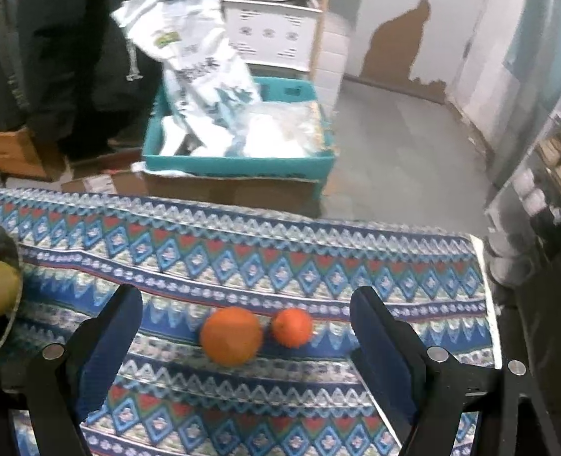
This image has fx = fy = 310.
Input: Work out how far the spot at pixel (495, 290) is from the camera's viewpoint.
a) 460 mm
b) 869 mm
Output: b) 869 mm
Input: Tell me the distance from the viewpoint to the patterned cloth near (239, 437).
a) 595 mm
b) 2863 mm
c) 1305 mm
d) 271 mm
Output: d) 271 mm
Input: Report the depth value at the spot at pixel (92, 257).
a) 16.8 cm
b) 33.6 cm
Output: b) 33.6 cm
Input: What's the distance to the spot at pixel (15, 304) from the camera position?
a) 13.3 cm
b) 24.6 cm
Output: b) 24.6 cm
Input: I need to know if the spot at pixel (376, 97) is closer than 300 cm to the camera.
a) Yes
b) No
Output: a) Yes
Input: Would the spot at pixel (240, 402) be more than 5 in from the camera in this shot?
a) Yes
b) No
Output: a) Yes
